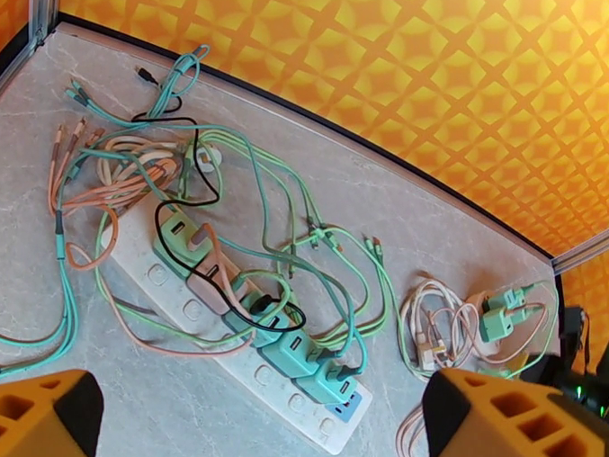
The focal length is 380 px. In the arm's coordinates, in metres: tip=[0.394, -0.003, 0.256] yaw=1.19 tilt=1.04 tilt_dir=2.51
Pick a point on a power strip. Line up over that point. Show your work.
Power strip: pixel (327, 425)
Going straight down, the gripper lands at: (144, 386)
Offset right in the image: about 0.163 m
Offset up in the image: about -0.036 m
Image right, in the arm's axes = (cos(yaw), sin(yaw)) = (cos(1.19), sin(1.19)) = (0.372, 0.928)
Image up, in the arm's axes = (-sin(yaw), cos(yaw)) = (-0.928, 0.372)
Move = offset right * image right + offset up * image up = 0.163 * (0.372, 0.928) + (-0.036) * (-0.928, 0.372) = (0.094, 0.138) m
New position = tip + move = (0.394, -0.003) + (0.094, 0.138) = (0.488, 0.135) m
Distance to move = sqrt(0.094^2 + 0.138^2) = 0.167 m
Lined up before the move (within 0.02 m)? 0.167 >= 0.02, so no
